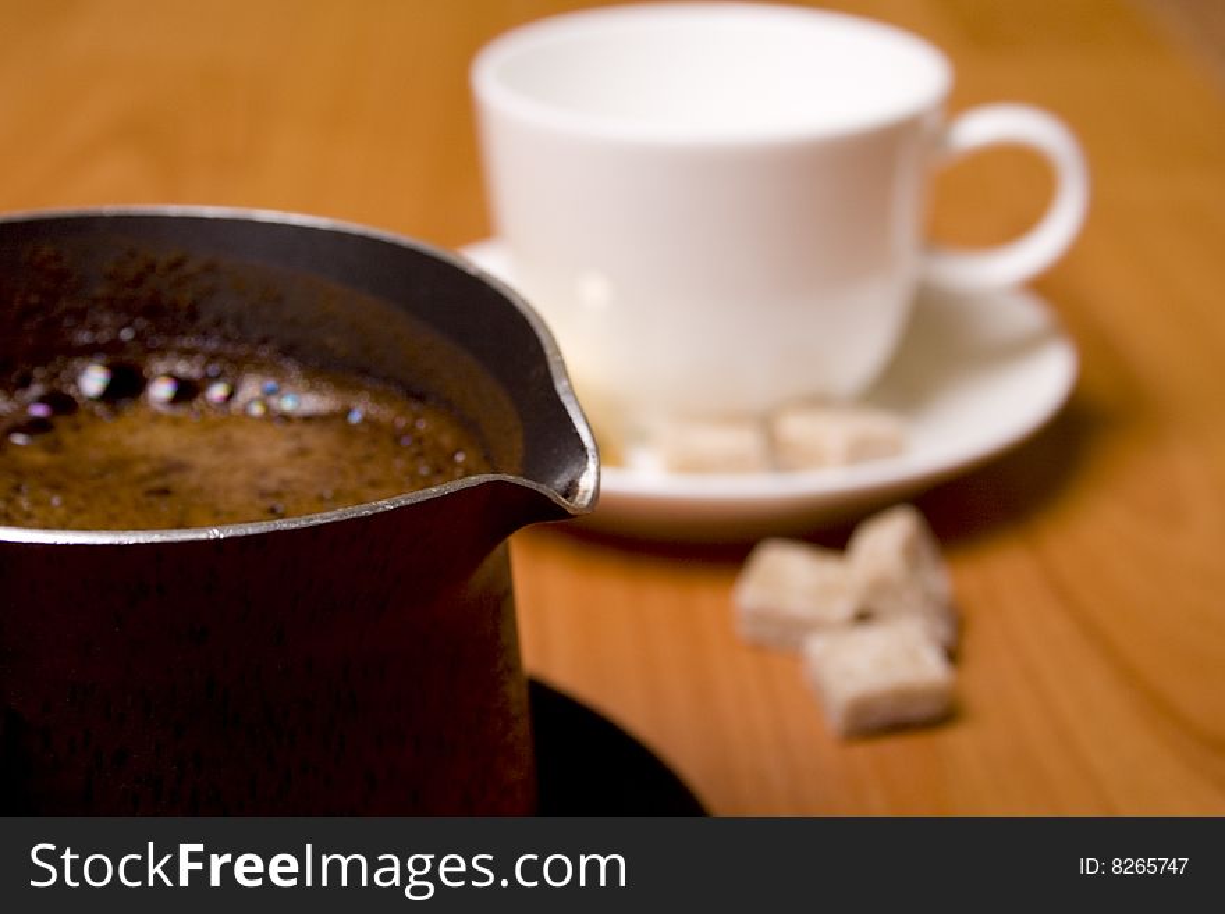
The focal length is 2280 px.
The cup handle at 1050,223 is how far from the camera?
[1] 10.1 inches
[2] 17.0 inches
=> [2]
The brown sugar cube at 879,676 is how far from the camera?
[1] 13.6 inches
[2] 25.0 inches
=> [1]
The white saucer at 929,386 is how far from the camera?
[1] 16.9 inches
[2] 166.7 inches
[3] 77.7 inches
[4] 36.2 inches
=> [1]
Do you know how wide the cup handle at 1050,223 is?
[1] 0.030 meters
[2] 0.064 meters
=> [1]
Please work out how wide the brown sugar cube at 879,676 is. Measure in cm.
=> 1.7 centimeters.
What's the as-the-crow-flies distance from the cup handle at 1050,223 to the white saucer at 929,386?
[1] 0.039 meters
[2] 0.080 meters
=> [1]
